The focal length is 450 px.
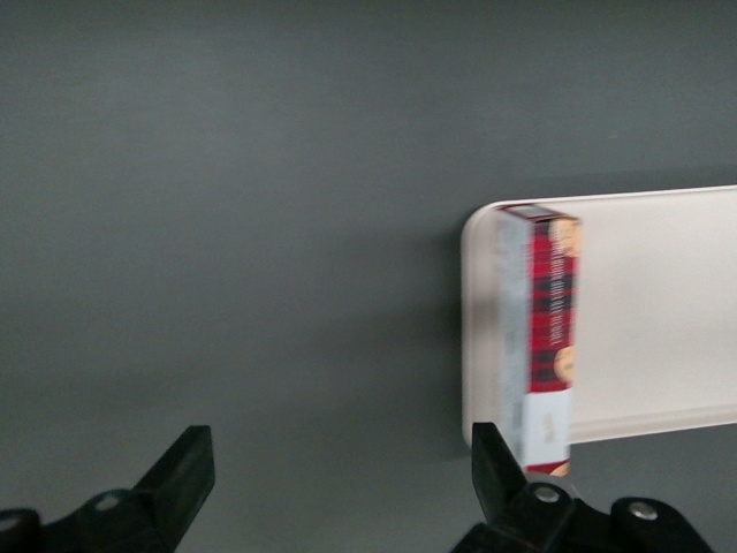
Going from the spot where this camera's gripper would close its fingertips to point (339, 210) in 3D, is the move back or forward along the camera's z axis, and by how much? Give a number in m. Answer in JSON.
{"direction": "forward", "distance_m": 0.229}

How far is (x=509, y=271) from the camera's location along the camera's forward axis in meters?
0.368

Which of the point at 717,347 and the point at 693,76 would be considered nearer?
the point at 693,76

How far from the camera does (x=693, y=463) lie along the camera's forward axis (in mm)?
511

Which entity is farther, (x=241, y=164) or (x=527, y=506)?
(x=241, y=164)

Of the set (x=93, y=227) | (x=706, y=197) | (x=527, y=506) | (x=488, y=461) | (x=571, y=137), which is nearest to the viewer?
(x=527, y=506)

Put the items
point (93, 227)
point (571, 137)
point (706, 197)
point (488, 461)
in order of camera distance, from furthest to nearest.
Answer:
point (706, 197) > point (571, 137) > point (93, 227) > point (488, 461)

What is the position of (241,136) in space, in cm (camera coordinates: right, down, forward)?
(-10.8, -12.0, 36.7)

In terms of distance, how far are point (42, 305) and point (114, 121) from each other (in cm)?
16.9

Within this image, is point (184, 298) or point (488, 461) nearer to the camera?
point (488, 461)

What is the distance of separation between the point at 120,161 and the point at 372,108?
210mm

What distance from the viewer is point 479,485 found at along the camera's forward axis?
0.449ft

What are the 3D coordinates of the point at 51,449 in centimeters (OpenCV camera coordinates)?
(-29.7, 15.5, 41.1)

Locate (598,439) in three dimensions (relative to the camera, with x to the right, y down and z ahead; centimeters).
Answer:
(24.8, 17.2, 48.7)

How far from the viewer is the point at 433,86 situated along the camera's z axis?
0.377 m

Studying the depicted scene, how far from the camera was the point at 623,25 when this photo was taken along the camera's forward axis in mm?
385

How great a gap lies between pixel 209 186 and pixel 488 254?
25.4cm

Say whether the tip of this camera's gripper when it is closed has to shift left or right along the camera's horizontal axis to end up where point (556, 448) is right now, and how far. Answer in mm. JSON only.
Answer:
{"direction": "right", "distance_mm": 158}

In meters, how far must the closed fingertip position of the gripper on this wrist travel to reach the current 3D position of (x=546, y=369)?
0.224

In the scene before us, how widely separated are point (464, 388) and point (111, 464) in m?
0.349

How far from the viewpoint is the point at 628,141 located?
411 millimetres

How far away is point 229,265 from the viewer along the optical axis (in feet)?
1.287

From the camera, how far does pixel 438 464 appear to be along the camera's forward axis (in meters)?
0.469

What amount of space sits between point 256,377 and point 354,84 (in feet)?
0.902

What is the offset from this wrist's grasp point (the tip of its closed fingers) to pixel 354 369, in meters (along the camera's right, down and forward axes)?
(-0.005, 0.031, 0.268)

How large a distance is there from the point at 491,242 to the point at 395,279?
94mm

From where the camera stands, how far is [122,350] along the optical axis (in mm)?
398
